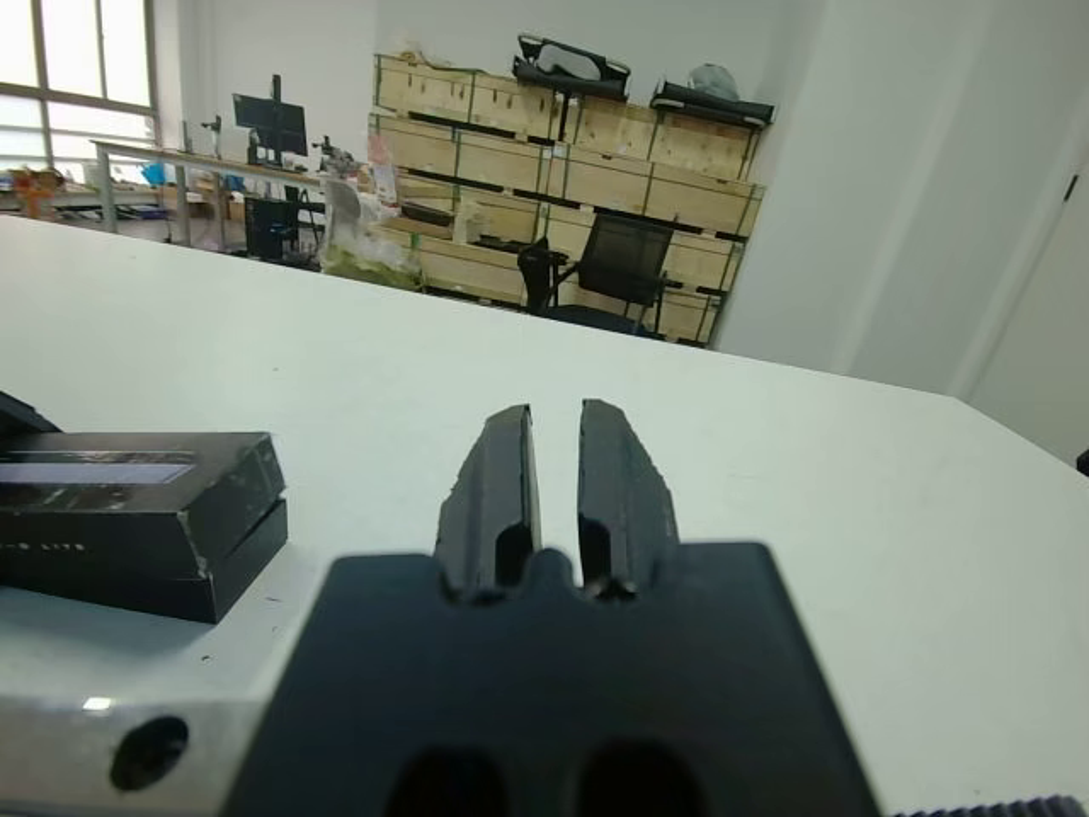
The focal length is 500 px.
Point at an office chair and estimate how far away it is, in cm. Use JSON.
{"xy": [610, 264], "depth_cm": 254.6}
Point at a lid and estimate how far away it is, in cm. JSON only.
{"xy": [138, 474], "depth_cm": 16.6}
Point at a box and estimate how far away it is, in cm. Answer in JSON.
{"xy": [159, 562], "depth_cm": 15.6}
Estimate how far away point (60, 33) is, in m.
3.149
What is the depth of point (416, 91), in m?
2.733
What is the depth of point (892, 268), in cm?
236.6
